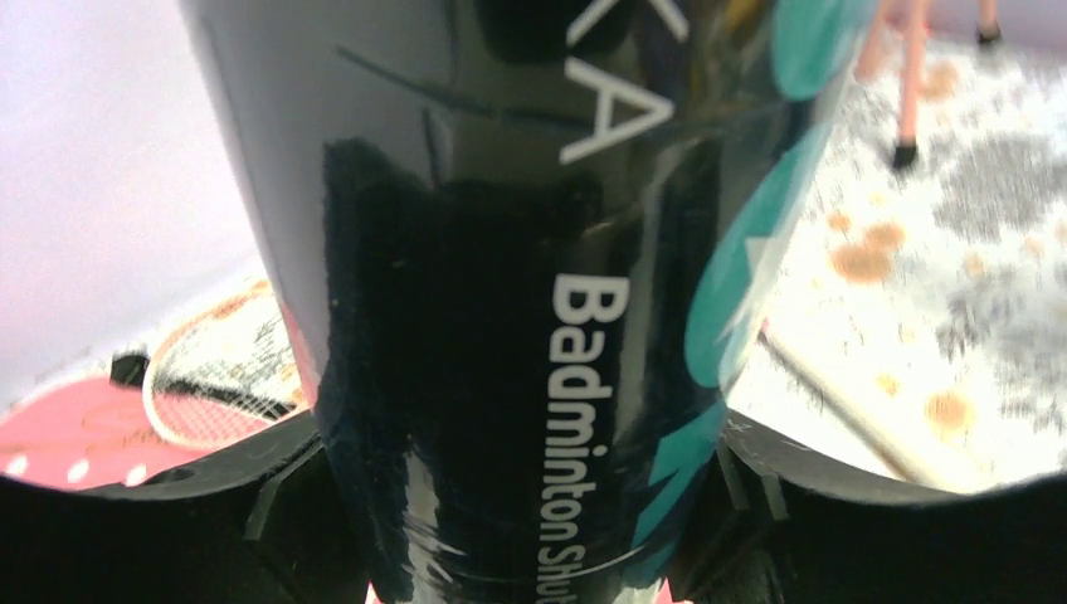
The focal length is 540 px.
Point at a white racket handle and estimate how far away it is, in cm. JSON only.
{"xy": [935, 464], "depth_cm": 30.9}
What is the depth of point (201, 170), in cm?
59.0
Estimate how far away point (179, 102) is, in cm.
54.7
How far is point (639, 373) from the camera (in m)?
0.06
